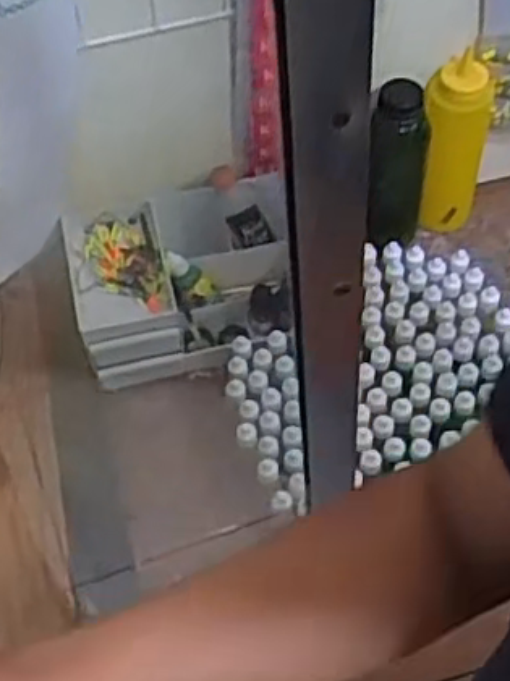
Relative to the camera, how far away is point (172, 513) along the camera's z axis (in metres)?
0.87

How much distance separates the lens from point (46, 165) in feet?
2.85

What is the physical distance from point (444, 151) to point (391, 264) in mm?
114

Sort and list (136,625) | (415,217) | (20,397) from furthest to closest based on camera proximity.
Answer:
(415,217) → (20,397) → (136,625)

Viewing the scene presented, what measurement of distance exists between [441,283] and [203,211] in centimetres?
23.5

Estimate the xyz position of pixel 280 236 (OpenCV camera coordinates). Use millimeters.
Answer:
(25, -100, 957)

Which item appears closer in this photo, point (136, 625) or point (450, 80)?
point (136, 625)

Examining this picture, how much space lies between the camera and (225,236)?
95.0 cm

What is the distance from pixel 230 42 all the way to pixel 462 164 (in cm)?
26.0

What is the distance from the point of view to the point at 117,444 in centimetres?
88.2

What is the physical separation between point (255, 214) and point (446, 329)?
211mm

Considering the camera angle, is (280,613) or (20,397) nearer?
(280,613)

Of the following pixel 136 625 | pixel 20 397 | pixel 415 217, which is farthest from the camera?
pixel 415 217

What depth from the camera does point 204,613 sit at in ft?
1.40

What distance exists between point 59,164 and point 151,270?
0.408ft

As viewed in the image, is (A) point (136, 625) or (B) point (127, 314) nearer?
(A) point (136, 625)

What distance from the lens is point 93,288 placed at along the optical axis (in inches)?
35.23

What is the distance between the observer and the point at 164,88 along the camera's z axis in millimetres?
852

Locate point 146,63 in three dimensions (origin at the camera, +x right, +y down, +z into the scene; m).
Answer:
(-0.089, -0.226, 0.819)

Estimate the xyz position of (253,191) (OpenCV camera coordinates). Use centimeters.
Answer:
(-0.2, -13.9, 92.9)

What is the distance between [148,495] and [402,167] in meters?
0.38

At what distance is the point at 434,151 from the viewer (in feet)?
3.00

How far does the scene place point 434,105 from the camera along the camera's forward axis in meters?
0.87
